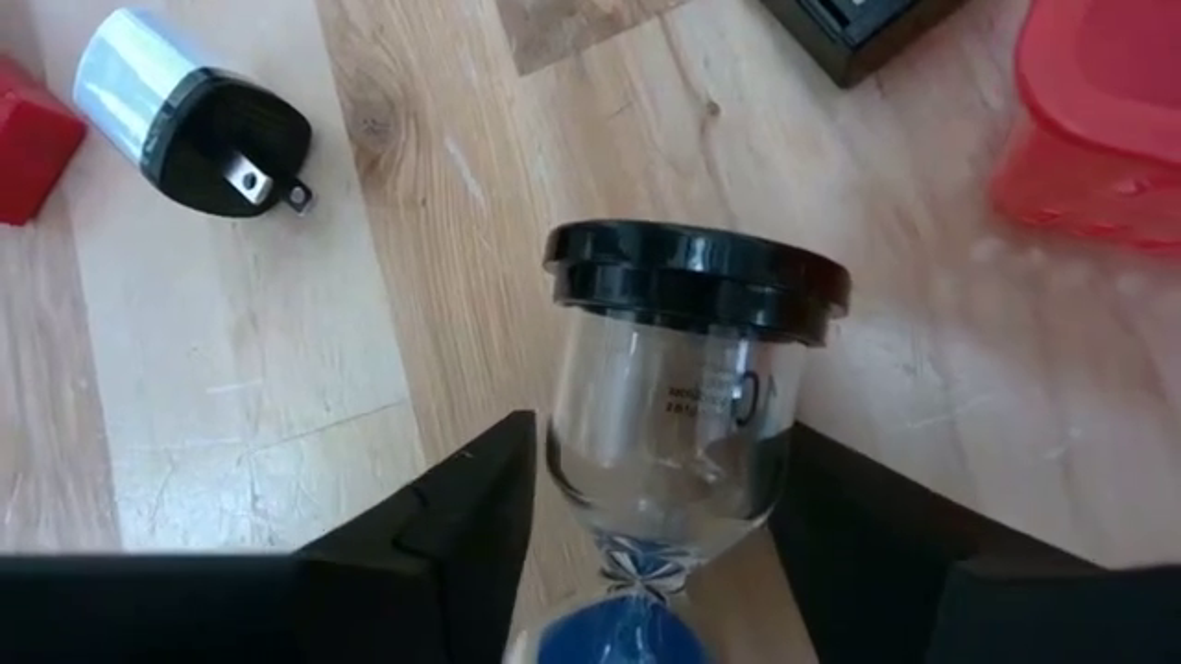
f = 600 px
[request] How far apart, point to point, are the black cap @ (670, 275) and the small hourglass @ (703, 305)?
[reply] Close to 0.6 centimetres.
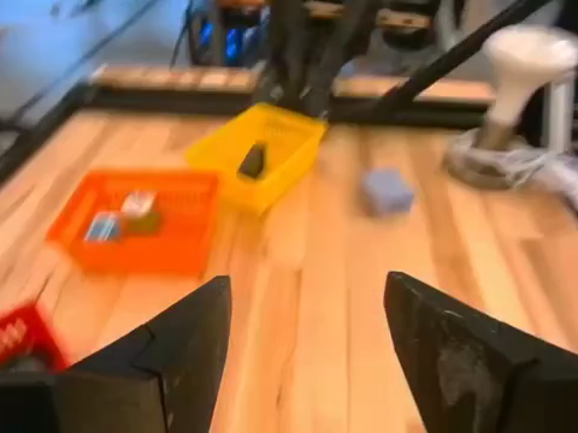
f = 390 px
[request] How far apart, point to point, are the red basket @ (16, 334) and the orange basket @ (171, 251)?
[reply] Close to 13.6 centimetres.
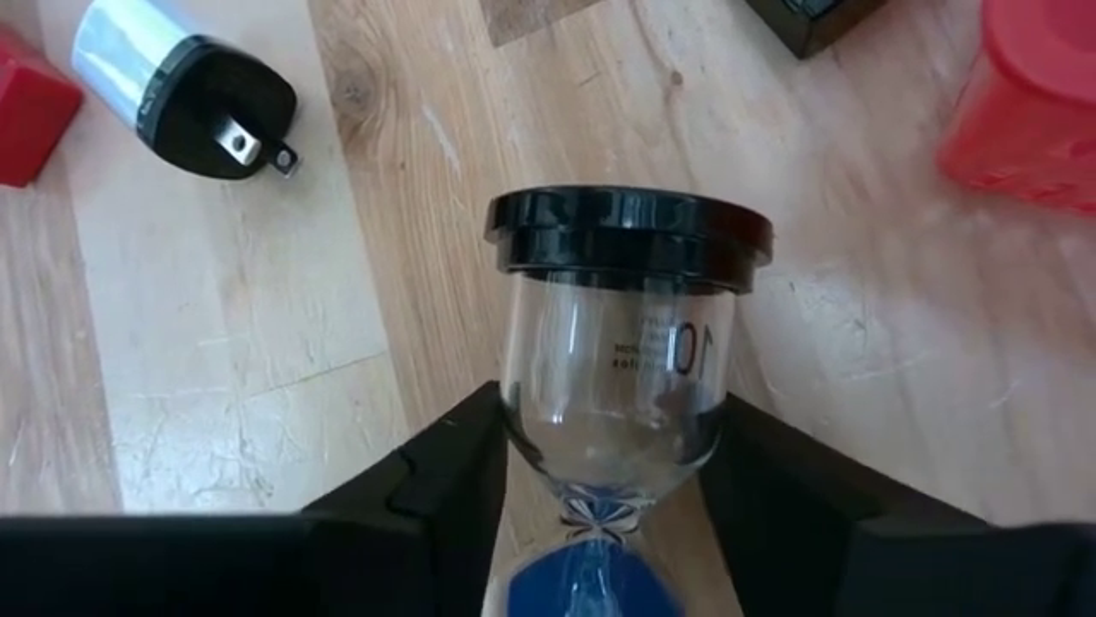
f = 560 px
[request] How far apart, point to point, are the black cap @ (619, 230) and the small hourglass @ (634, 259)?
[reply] Close to 0.5 centimetres.
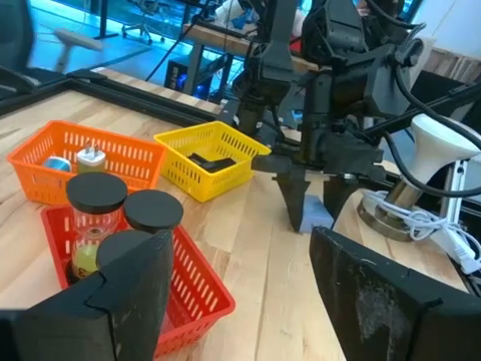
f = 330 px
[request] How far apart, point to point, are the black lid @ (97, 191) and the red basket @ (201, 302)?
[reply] Close to 12.6 centimetres.
